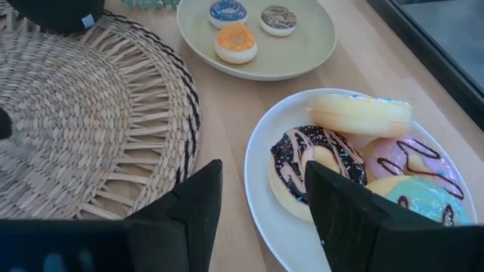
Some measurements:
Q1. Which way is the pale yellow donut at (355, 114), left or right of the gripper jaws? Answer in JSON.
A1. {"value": "right"}

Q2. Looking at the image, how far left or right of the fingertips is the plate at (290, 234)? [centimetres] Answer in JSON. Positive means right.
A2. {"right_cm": 2.7}

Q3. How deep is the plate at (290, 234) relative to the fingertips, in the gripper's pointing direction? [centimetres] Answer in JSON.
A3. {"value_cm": 5.5}

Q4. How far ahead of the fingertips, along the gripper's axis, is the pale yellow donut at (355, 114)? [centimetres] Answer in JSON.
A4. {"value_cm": 8.6}

